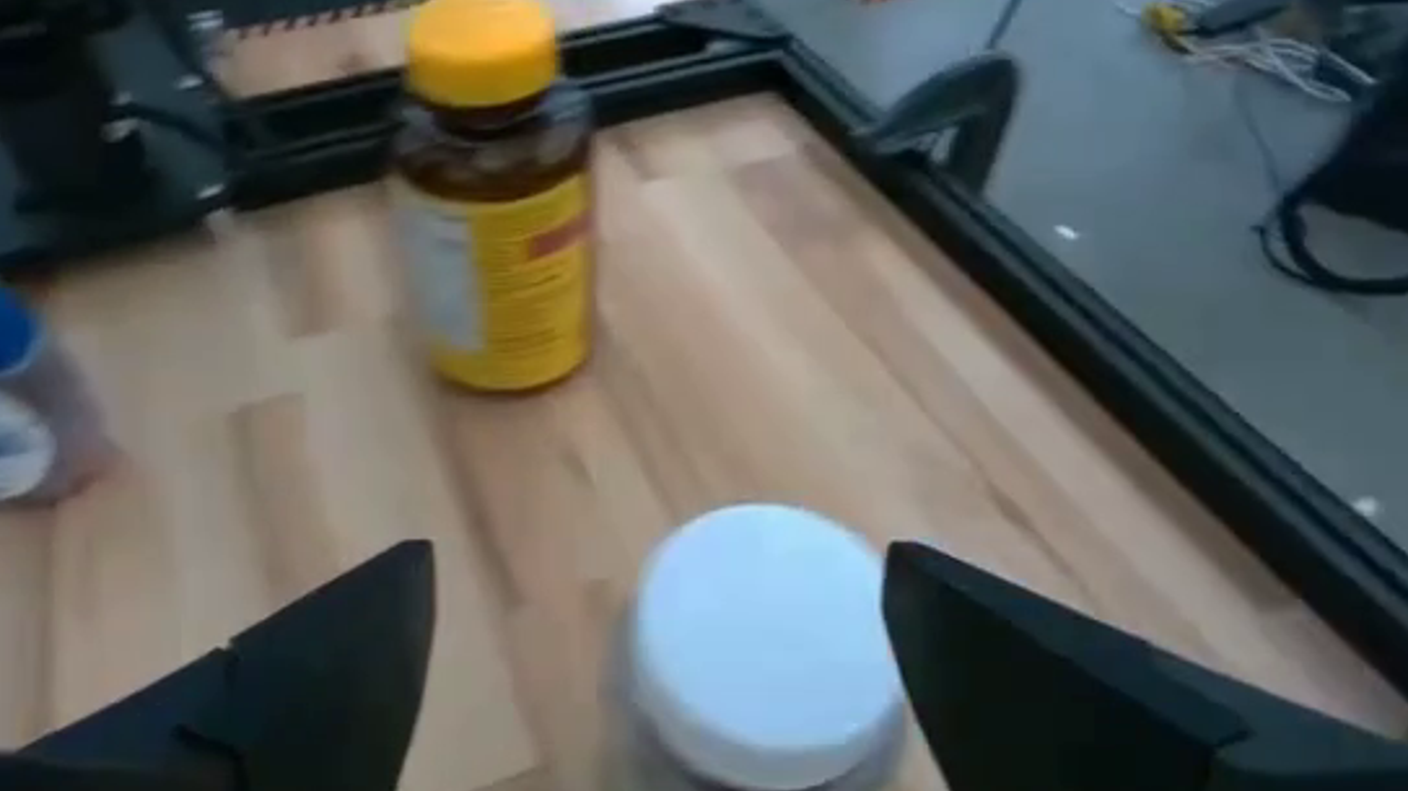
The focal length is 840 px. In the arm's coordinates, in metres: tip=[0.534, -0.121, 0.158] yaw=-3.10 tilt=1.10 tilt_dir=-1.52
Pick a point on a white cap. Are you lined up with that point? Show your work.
White cap: at (766, 691)
Going straight down, the gripper lands at: (657, 757)
Gap right in the image ≈ 0.019 m
Gap up in the image ≈ 0.005 m
Image right, in the arm's axes = (cos(yaw), sin(yaw)) = (cos(-3.10), sin(-3.10)) = (-0.999, -0.042)
Image up, in the arm's axes = (-sin(yaw), cos(yaw)) = (0.042, -0.999)
Move = gap right * image right + gap up * image up = 0.019 * (-0.999, -0.042) + 0.005 * (0.042, -0.999) = (-0.019, -0.006) m
Target = tip + move = (0.534, -0.121) + (-0.019, -0.006) = (0.515, -0.127) m
Distance to move = sqrt((-0.019)^2 + (-0.006)^2) = 0.01992 m
Lined up (within 0.02 m)? 0.01992 < 0.02, so yes
